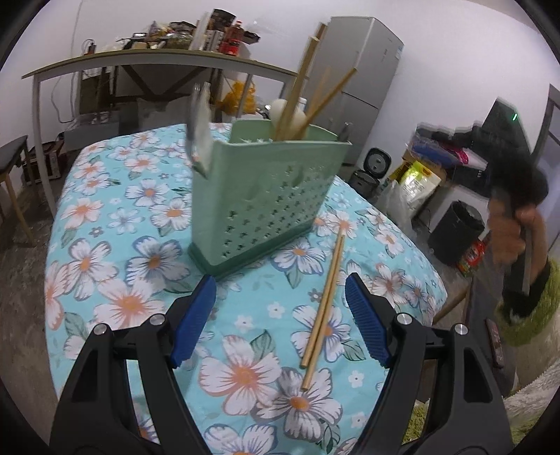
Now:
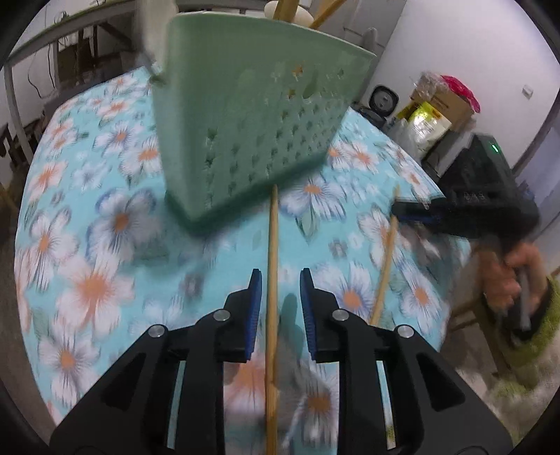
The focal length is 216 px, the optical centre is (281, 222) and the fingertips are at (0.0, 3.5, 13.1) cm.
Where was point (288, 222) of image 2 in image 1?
[279, 274]
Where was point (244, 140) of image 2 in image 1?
[251, 217]
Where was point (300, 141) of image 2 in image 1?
[290, 215]
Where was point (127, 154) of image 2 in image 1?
[157, 209]
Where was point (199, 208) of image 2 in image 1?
[217, 260]
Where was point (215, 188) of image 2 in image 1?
[230, 247]
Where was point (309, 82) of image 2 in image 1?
[297, 175]
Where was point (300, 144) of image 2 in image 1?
[291, 217]
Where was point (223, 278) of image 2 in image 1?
[232, 310]
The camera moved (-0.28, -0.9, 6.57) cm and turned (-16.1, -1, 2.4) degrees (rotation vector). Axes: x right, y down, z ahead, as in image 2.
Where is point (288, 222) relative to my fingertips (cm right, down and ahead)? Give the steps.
Same point in image 1: (279, 274)
Lens distortion: too large to triangulate
Depth by eye ~ 17.7 cm
Right of the camera = (x - centre x) * depth / focal length = (288 - 281) * 17.7 / 216 = 0.6 cm
Down from the camera = (y - centre y) * depth / focal length = (222 - 222) * 17.7 / 216 = 0.0 cm
Offset = (right, down, depth) - fingertips = (0.6, 0.0, 17.7) - (0.0, 3.5, 13.1) = (0.6, -3.5, 4.6) cm
Between the fingers? no
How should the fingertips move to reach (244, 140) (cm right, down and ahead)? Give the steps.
Same point in image 1: (251, 217)
Lens distortion: too large to triangulate
Depth by eye ~ 12.1 cm
Right of the camera ~ -2.2 cm
Down from the camera ~ -4.9 cm
Offset = (right, down, depth) - fingertips = (-2.2, -4.9, 12.1) - (0.0, 3.5, 13.1) = (-2.2, -8.4, -1.0) cm
Between the fingers? no
